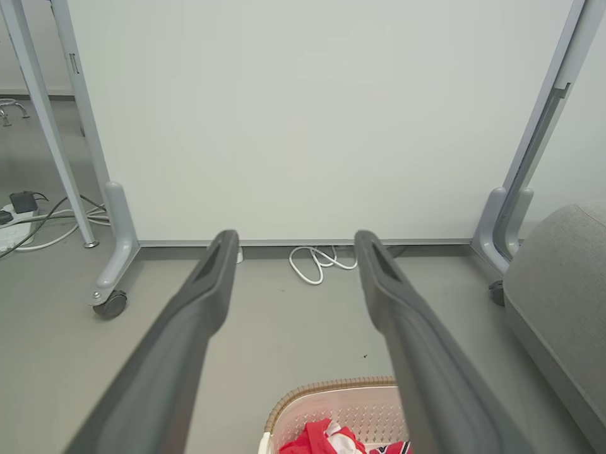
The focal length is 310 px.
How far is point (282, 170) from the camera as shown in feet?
2.308

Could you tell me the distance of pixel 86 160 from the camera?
1.423 m

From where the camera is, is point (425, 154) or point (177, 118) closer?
point (177, 118)

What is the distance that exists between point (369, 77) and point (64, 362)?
2.661ft

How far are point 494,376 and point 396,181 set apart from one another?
0.452 metres

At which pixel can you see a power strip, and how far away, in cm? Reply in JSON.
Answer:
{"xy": [4, 234], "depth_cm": 87.8}

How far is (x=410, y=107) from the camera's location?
2.111ft

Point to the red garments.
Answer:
(339,441)

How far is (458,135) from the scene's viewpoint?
0.684 m

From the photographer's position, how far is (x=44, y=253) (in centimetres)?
84.6

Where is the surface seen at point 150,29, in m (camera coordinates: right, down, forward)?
(-0.275, -0.357, 0.536)

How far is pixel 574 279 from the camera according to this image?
46.4 cm

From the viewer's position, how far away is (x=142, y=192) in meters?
0.712

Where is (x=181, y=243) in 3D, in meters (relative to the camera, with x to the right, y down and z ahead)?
(-0.311, 0.043, 0.797)

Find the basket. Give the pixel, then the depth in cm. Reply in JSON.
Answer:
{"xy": [332, 404], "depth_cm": 42.3}

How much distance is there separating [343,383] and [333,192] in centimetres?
44.5

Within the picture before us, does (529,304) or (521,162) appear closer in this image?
(529,304)

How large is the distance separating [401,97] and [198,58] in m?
0.410

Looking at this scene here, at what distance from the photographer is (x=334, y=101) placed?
62.8cm
